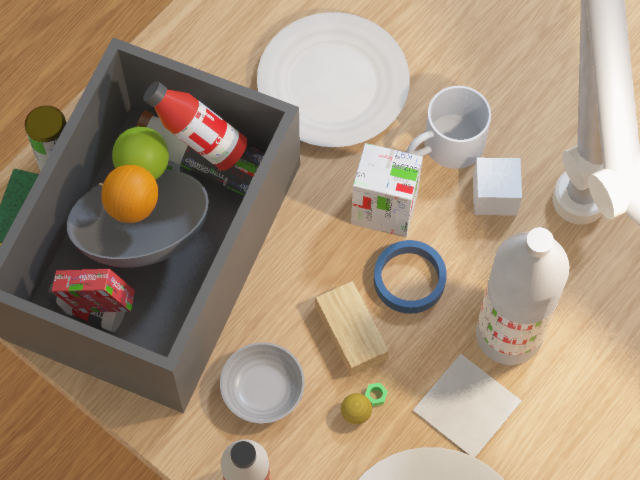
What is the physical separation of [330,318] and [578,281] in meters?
0.335

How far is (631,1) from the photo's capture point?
2.299 metres

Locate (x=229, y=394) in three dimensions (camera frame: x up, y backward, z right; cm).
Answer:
(-19.6, -205.6, -11.5)

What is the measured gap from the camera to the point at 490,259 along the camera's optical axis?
7.037ft

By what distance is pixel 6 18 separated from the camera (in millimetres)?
3183

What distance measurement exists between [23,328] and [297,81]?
1.728ft

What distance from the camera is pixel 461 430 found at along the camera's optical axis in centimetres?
204.8

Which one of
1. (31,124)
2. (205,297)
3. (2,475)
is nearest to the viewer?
(205,297)

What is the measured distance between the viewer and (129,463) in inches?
111.61

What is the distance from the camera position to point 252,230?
2049 millimetres

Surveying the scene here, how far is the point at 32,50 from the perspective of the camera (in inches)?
124.22

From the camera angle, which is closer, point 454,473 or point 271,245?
point 454,473

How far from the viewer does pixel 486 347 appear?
207.2 cm

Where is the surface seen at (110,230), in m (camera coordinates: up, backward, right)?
(0.012, -2.117, -0.274)

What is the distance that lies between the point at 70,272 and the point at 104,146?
0.233 metres

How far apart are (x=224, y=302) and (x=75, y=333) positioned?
21.0cm

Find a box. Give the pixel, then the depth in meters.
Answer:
[93,290], 1.986 meters

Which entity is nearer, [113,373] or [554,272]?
[554,272]

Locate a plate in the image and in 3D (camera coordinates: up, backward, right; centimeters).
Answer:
(336, 77), at (22.5, -224.6, 2.3)
